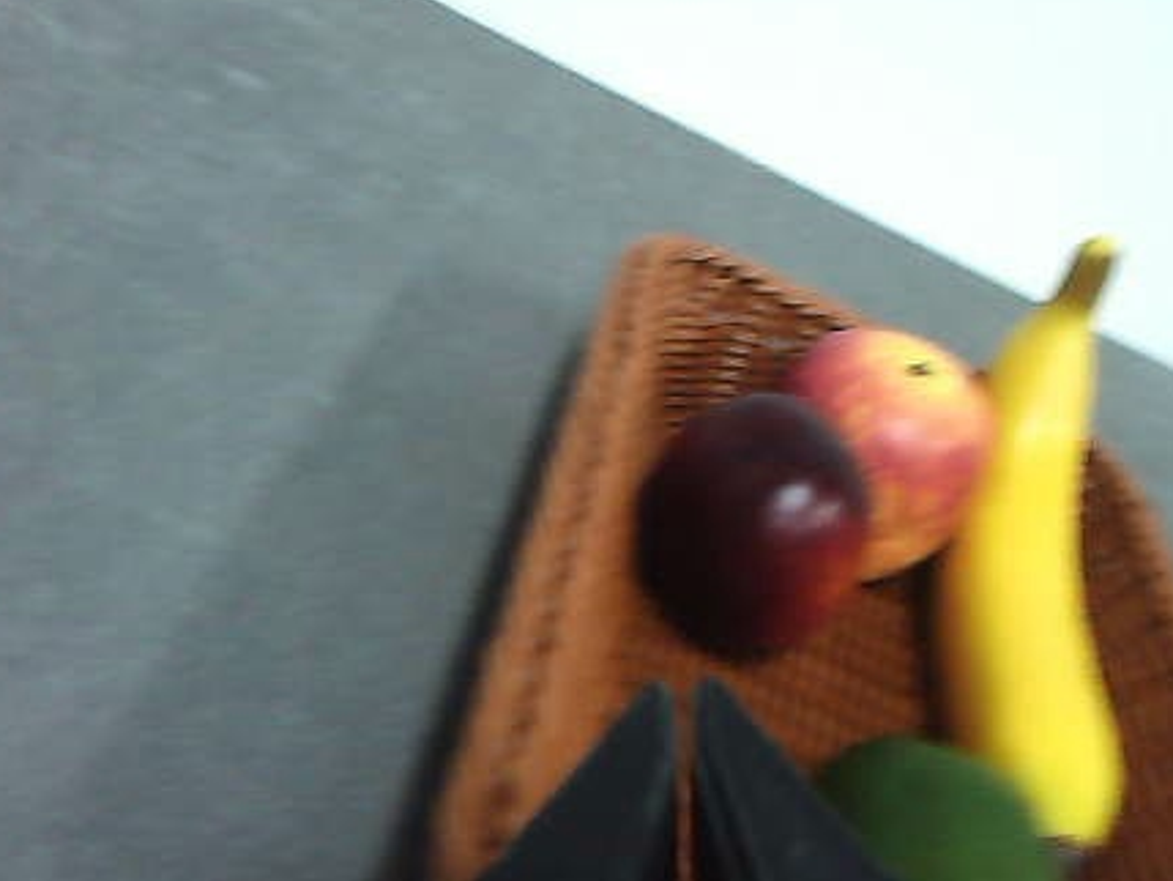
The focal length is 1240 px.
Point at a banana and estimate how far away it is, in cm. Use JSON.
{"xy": [1032, 556], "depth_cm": 36.6}
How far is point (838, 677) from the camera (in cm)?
35.1
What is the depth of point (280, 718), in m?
0.262
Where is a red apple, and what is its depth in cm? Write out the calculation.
Location: (900, 441)
Opposite edges: (868, 327), (945, 540)
Span in pixels = sqrt((945 - 868)^2 + (540 - 327)^2) = 226 px
Actual span ≈ 6.9 cm
Depth = focal length * actual span / span in pixels = 1240 * 6.9 / 226 = 37.9 cm
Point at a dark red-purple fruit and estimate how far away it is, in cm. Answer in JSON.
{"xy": [750, 521], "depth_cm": 30.8}
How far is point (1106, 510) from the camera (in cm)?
41.7
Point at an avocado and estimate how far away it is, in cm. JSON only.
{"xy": [974, 855], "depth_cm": 23.9}
